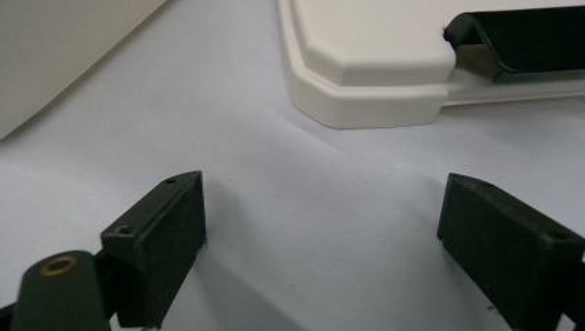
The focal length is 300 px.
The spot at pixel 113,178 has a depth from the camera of 11.5 centimetres.
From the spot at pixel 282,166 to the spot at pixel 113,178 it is 6.5 centimetres.
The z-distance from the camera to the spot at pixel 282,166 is 11.8 centimetres.
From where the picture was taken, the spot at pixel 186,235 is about 7.7 centimetres away.
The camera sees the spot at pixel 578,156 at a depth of 12.1 centimetres.
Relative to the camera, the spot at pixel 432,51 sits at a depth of 10.6 centimetres.
